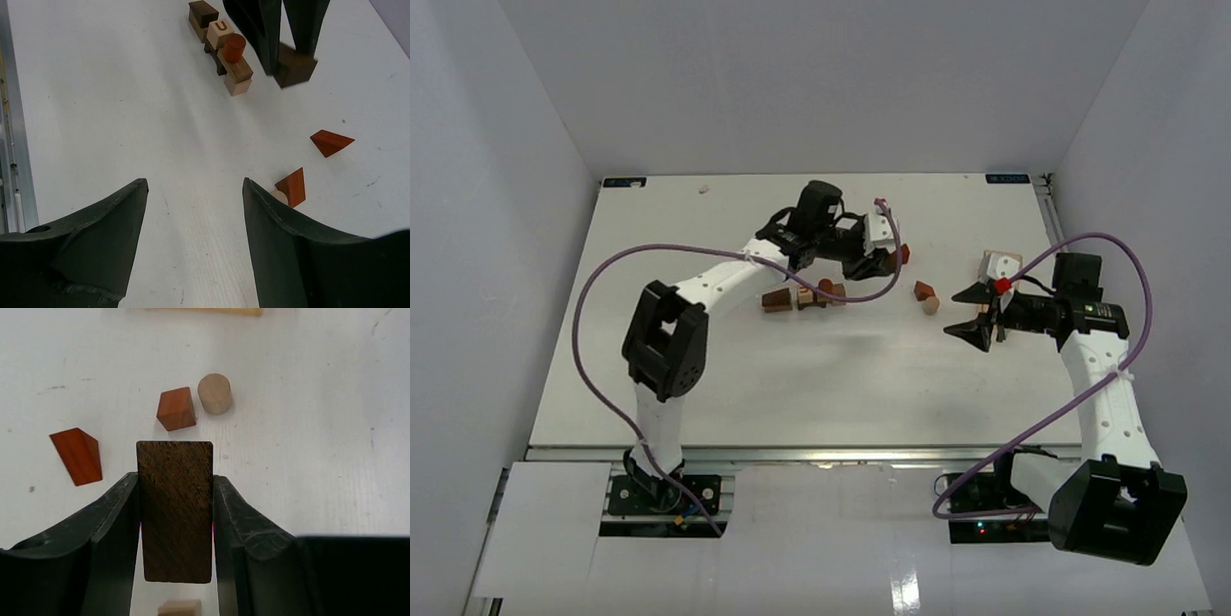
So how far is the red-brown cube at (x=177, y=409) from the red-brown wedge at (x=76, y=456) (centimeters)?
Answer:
10.6
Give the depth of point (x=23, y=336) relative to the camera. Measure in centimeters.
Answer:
38.6
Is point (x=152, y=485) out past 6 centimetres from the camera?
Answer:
Yes.
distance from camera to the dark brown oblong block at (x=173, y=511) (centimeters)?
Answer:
14.2
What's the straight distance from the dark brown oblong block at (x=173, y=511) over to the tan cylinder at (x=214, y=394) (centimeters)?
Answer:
18.3
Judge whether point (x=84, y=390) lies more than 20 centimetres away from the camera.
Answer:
Yes.
